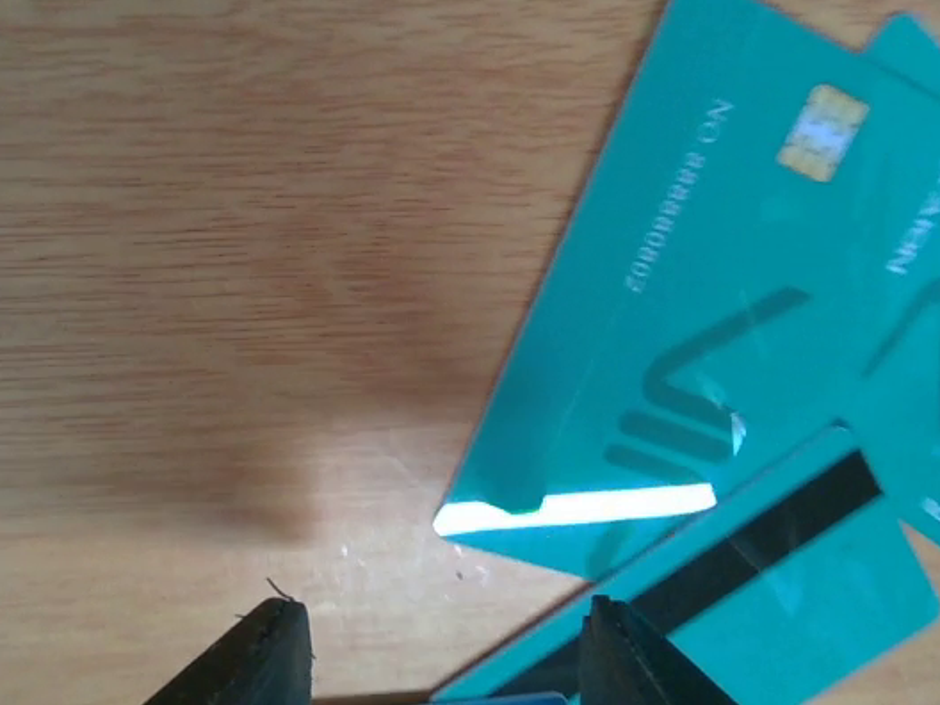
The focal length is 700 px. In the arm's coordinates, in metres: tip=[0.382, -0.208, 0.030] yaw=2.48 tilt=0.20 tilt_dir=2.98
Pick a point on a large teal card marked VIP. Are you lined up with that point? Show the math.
Large teal card marked VIP: pixel (786, 260)
Spot straight below the gripper: (425, 554)
Gap right in the image ≈ 0.053 m
Gap up in the image ≈ 0.048 m
Image right, in the arm's axes = (cos(yaw), sin(yaw)) = (cos(2.48), sin(2.48)) = (-0.789, 0.614)
Image up, in the arm's axes = (-sin(yaw), cos(yaw)) = (-0.614, -0.789)
Move = gap right × image right + gap up × image up = 0.053 × (-0.789, 0.614) + 0.048 × (-0.614, -0.789) = (-0.071, -0.005) m
New position = tip + move = (0.382, -0.208) + (-0.071, -0.005) = (0.311, -0.213) m
Distance to move = √((-0.071)² + (-0.005)²) = 0.071 m
Lined up (within 0.02 m)? 0.071 ≥ 0.02, so no
